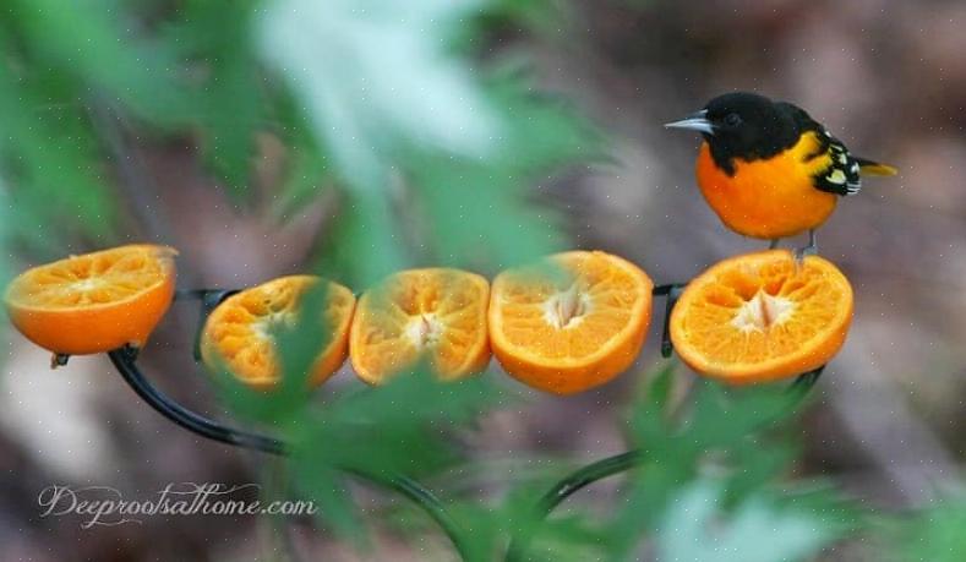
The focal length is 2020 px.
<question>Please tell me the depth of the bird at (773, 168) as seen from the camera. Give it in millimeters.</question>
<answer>776 millimeters.</answer>
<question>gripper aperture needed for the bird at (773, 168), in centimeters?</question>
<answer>5.3 centimeters.</answer>
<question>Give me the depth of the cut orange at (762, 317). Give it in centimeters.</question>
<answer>71.5 centimeters.</answer>
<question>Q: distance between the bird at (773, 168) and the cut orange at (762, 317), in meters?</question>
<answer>0.084 meters.</answer>
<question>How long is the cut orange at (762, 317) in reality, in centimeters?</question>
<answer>6.5 centimeters.</answer>
